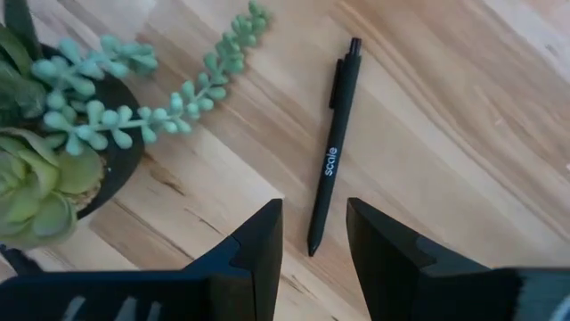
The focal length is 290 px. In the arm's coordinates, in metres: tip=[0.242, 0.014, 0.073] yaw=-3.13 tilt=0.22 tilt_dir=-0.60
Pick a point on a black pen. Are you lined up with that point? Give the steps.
Black pen: pixel (332, 142)
Going straight down, the gripper lands at: (330, 162)
Offset right in the picture ≈ 0.001 m
Offset up in the picture ≈ 0.013 m
Picture right, in the arm's axes = (cos(yaw), sin(yaw)) = (cos(-3.13), sin(-3.13)) = (-1.000, -0.012)
Picture up, in the arm's axes = (-sin(yaw), cos(yaw)) = (0.012, -1.000)
Move = offset right · picture right + offset up · picture up = 0.001 · (-1.000, -0.012) + 0.013 · (0.012, -1.000) = (-0.001, -0.013) m
Goal = tip + move = (0.242, 0.014) + (-0.001, -0.013) = (0.241, 0.001) m
Distance to move = √((-0.001)² + (-0.013)²) = 0.013 m
Lined up (within 0.02 m)? 0.013 < 0.02, so yes
